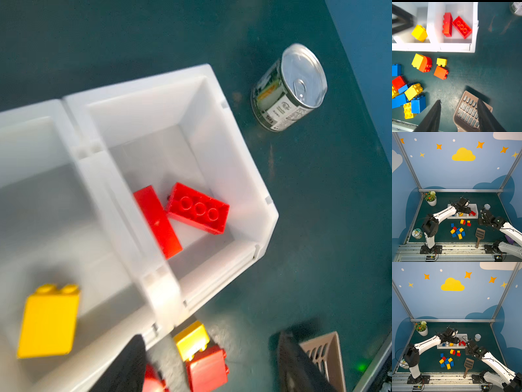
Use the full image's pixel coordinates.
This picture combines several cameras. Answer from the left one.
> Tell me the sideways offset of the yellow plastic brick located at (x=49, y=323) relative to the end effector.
left by 11.5 cm
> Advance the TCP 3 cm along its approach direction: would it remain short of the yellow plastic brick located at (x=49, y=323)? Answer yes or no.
yes
